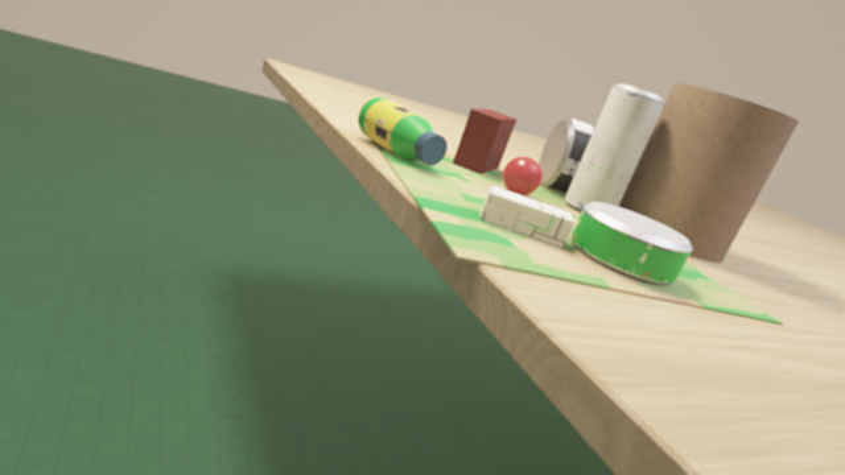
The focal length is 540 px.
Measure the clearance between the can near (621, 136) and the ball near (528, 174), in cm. 5
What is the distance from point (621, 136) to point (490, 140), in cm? 13
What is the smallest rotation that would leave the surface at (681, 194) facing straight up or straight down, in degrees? 90
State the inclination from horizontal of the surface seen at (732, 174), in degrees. 90
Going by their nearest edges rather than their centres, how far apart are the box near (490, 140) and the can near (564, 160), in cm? 5
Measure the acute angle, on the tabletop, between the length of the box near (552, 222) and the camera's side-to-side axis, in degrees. 8
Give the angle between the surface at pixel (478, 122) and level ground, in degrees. 90
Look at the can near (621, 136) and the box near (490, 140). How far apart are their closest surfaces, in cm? 9
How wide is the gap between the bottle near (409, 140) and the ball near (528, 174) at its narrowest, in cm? 7
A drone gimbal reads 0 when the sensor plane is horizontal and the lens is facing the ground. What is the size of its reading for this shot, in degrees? 72
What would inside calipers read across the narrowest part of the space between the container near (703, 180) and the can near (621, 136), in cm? 1
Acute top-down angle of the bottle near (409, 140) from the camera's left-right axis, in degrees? 54
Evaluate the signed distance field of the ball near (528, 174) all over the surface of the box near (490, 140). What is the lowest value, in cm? 3
